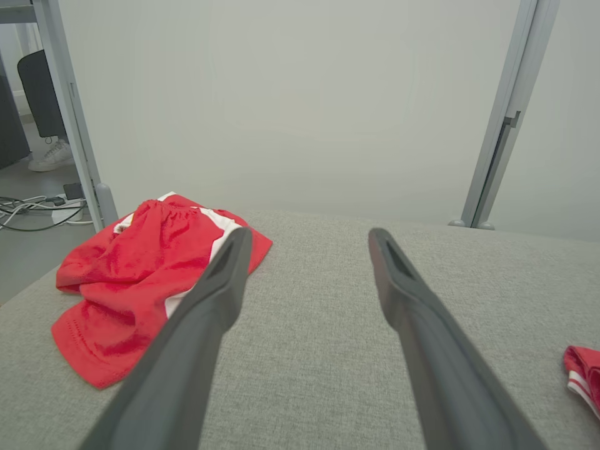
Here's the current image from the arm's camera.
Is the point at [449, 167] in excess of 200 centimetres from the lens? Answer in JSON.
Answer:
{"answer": false}
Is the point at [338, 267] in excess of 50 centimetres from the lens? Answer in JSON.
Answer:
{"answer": false}
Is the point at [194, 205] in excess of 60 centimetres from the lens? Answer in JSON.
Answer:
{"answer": false}
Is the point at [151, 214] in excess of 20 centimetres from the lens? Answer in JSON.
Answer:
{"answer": true}
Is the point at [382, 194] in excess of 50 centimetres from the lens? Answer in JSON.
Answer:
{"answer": true}
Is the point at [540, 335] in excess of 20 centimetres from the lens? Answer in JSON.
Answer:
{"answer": true}
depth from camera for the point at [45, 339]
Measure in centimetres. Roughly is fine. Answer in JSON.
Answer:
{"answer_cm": 26}
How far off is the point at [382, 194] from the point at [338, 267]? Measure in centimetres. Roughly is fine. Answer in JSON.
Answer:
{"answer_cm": 44}
